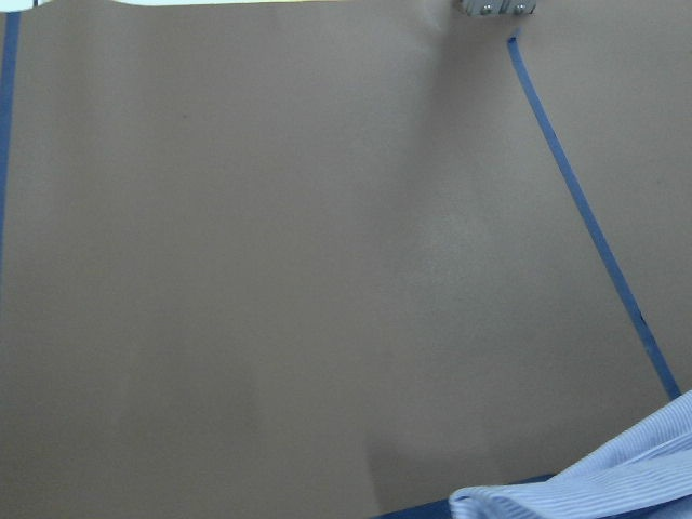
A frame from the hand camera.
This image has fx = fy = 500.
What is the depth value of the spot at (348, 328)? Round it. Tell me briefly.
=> The spot at (348, 328) is at a depth of 31 cm.
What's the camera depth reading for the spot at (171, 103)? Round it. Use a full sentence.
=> The estimated depth of the spot at (171, 103) from the camera is 37 cm.
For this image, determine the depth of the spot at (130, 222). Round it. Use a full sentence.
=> The estimated depth of the spot at (130, 222) from the camera is 32 cm.
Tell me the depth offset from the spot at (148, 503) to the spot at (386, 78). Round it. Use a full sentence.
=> The depth offset of the spot at (386, 78) relative to the spot at (148, 503) is 15 cm.
